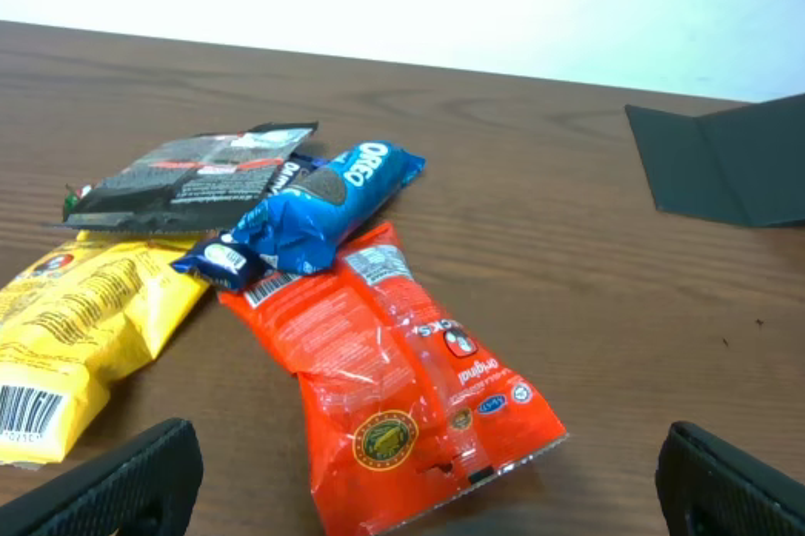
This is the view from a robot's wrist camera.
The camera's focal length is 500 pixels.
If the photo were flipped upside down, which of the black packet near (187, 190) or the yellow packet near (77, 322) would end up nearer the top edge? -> The yellow packet.
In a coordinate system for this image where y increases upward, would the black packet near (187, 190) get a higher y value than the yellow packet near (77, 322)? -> Yes.
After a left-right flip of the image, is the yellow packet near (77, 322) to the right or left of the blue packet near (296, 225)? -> Right.
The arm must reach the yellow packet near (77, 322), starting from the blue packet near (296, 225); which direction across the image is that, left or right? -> Left.
